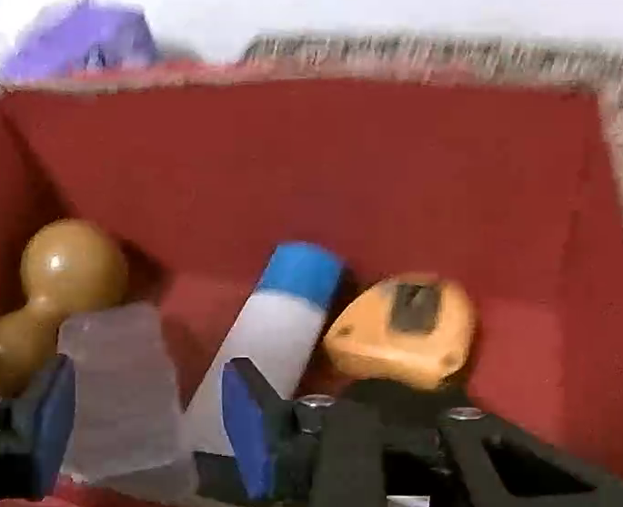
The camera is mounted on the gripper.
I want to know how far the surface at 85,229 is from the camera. 33.3 cm
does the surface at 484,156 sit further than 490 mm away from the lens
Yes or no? No
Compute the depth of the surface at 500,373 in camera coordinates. 30.9 cm
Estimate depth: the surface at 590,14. 52.1 cm
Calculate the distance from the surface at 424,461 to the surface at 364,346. 21.6 cm
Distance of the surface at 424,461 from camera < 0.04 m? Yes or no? No
